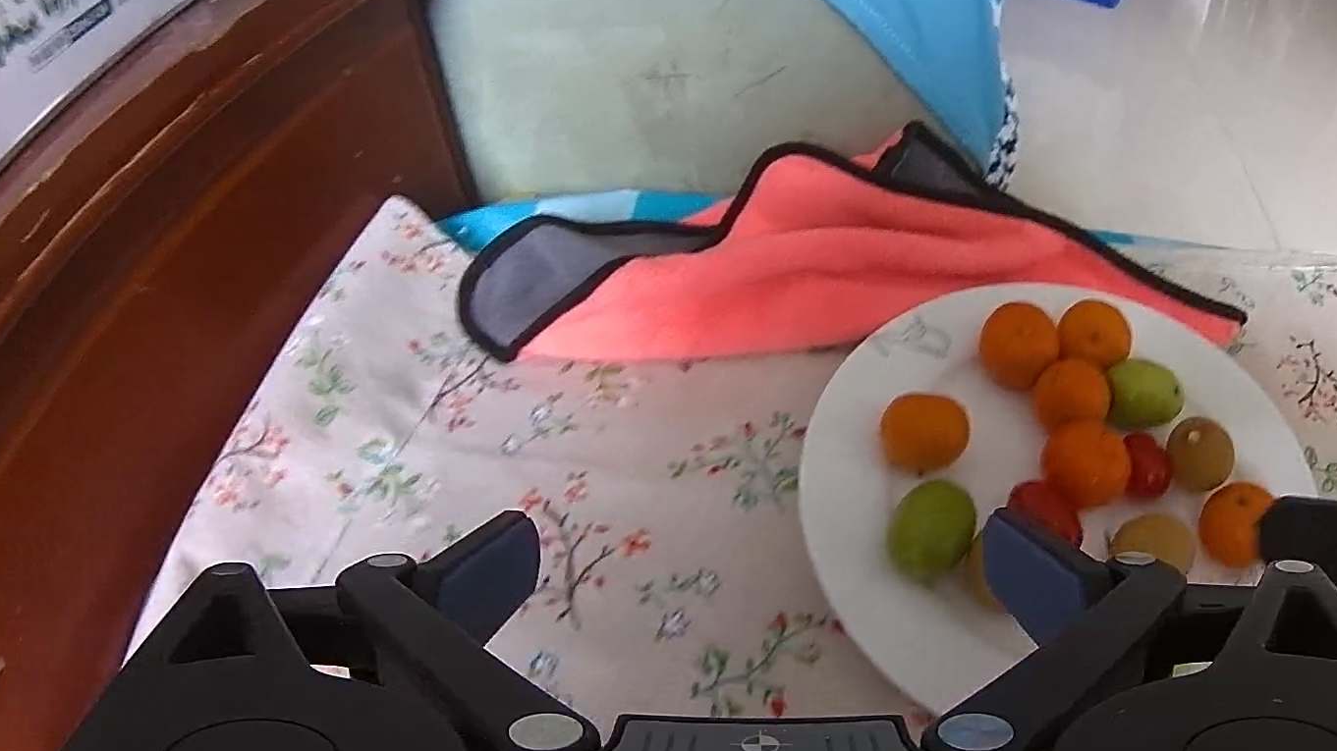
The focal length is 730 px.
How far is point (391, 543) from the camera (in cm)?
25.1
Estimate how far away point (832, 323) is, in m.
0.312
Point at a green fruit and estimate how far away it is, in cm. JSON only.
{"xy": [931, 528], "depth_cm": 22.0}
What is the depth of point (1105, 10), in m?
1.466
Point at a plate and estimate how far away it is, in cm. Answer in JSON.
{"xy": [861, 410], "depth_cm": 27.3}
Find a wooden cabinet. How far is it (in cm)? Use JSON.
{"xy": [173, 175], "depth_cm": 20.5}
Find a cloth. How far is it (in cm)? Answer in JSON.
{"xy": [468, 410], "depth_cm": 30.1}
